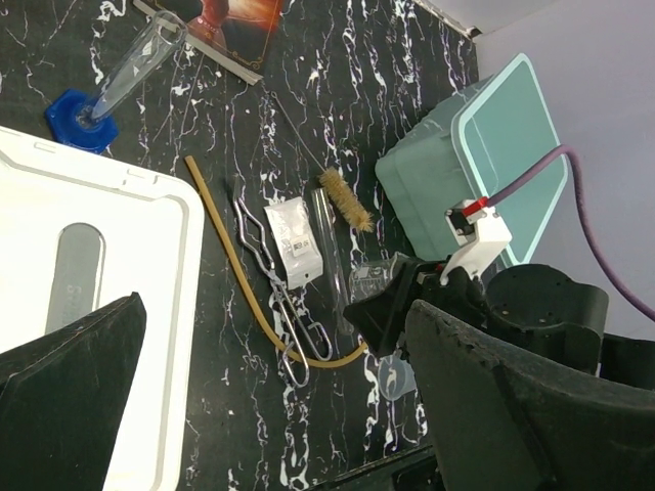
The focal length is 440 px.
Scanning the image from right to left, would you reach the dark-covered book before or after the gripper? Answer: after
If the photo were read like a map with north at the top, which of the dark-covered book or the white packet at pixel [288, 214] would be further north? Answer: the dark-covered book
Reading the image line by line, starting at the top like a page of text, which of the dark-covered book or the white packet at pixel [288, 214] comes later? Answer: the white packet
